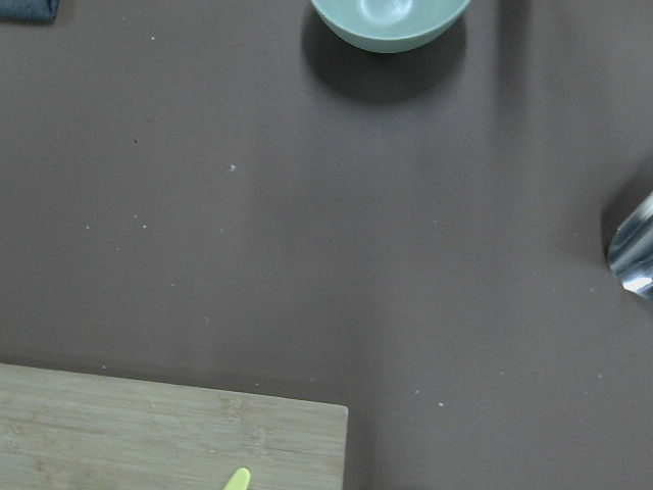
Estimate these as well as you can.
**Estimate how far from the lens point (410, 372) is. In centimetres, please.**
36.1 centimetres

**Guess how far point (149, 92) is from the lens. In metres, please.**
0.409 metres

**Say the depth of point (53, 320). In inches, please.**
15.6 inches

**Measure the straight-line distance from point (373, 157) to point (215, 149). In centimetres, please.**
13.3 centimetres

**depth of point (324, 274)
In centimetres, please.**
37.6 centimetres

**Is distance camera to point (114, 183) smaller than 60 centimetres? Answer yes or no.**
yes

